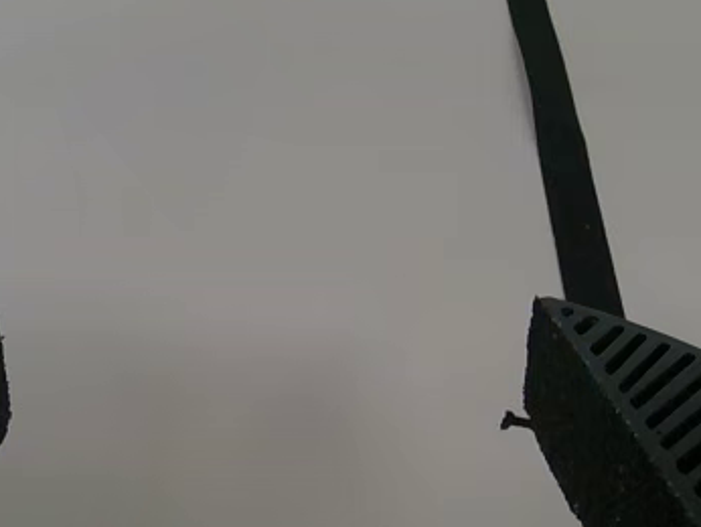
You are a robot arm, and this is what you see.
Relative to the camera, the surface at (631, 236) sits at a depth of 37 centimeters.
Of the surface at (313, 153) and the surface at (351, 333), the camera is farther from the surface at (313, 153).
Seen from the camera, of the surface at (531, 503) and the surface at (689, 106) the further one is the surface at (689, 106).
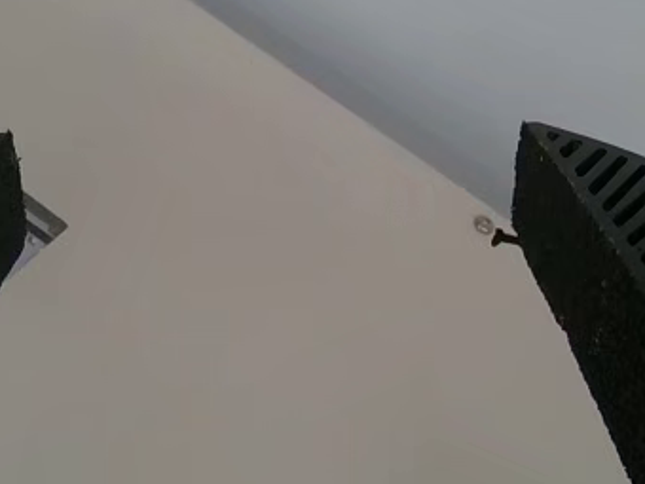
Relative to the camera, the surface at (86, 88) sits at a depth of 44 centimeters.
Of the surface at (401, 424) and the surface at (355, 61), the camera is farther from the surface at (355, 61).
Seen from the camera, of the surface at (137, 268) and the surface at (283, 27) the further one is the surface at (283, 27).
